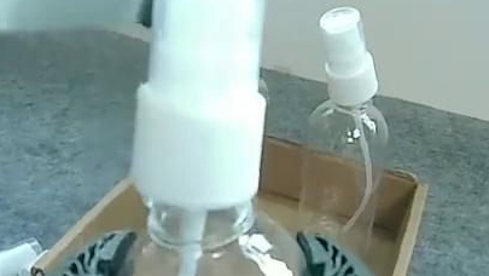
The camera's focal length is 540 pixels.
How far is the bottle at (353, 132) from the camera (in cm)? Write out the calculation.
Real size: about 4.0 cm
Opposite edges: (306, 126), (387, 137)
Apparent size = sqrt((387 - 306)^2 + (137 - 126)^2) = 82 px
Distance = focal length * real size / apparent size = 540 * 4.0 / 82 = 26.3 cm
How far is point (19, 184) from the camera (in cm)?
36.0
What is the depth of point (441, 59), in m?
0.443
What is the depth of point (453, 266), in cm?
31.1
